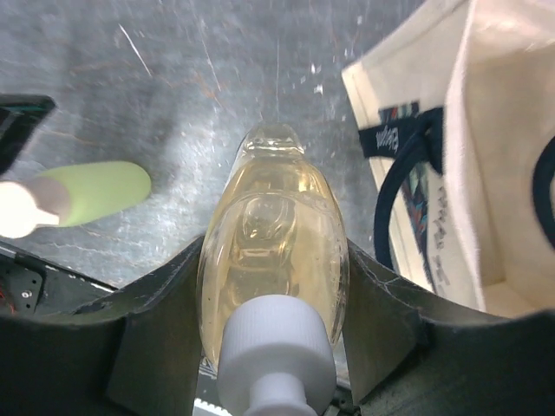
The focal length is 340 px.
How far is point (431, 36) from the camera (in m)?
0.194
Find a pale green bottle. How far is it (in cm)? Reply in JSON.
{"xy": [74, 195], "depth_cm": 30.9}
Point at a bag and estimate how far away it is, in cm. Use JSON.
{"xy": [452, 97], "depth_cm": 17.1}
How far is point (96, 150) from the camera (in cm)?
44.1
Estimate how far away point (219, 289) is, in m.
0.121
